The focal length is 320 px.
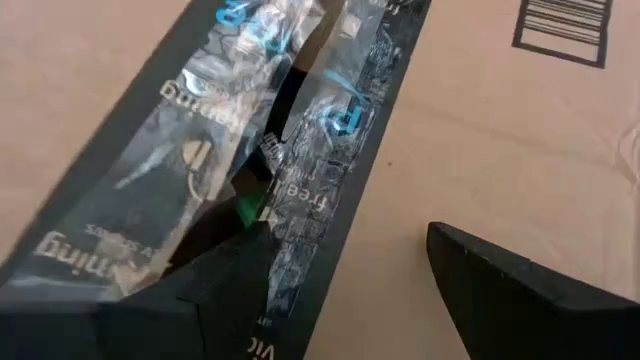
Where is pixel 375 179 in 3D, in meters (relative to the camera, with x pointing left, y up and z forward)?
(-0.018, 0.001, 0.111)

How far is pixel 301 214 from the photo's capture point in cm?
10.7

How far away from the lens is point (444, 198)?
10.9 centimetres

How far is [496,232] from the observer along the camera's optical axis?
0.348 feet

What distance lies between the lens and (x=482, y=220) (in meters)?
0.107

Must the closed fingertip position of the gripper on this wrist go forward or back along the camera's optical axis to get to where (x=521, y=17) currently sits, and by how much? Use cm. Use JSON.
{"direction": "forward", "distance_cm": 2.4}

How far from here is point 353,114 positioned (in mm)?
116

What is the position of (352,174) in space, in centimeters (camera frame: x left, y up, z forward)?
(-1.0, 0.3, 11.1)

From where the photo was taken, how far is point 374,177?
111 mm

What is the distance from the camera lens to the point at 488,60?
0.417 ft

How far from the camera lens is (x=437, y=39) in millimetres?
130

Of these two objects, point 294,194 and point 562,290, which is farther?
point 294,194

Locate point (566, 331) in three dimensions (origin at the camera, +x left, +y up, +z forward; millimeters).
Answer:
(-42, -25, 55)

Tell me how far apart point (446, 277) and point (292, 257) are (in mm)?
47

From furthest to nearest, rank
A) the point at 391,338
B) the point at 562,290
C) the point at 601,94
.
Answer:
the point at 601,94 > the point at 391,338 > the point at 562,290

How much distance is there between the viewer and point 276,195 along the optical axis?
0.107 m

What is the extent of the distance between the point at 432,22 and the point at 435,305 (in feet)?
0.358

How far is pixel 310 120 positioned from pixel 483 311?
7.6 centimetres

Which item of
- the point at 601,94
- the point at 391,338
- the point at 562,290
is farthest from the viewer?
the point at 601,94

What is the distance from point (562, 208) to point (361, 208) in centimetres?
6.7

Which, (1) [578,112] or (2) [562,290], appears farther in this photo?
(1) [578,112]

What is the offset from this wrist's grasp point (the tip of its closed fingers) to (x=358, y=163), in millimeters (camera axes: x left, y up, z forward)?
(-2, 26, 3)

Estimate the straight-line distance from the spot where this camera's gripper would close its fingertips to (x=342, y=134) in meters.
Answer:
0.036

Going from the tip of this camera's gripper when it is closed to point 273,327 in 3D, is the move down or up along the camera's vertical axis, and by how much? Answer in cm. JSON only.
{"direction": "down", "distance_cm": 2.5}

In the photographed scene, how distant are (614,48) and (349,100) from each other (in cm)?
11.1
